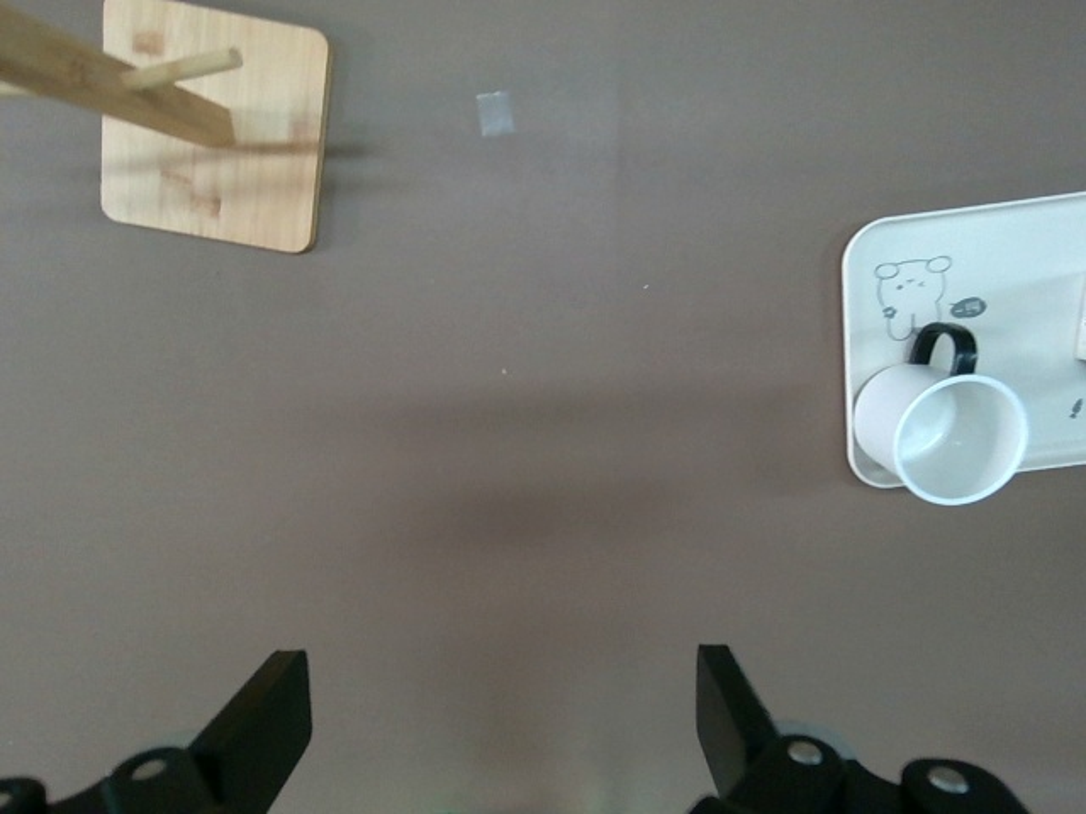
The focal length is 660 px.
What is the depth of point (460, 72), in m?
0.482
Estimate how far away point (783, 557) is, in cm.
57.0
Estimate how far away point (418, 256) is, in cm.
51.2
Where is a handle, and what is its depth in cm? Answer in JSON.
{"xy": [929, 334], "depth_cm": 50.5}
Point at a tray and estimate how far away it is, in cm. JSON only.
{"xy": [996, 270], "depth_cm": 51.3}
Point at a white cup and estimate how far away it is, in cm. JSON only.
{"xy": [944, 431], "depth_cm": 54.5}
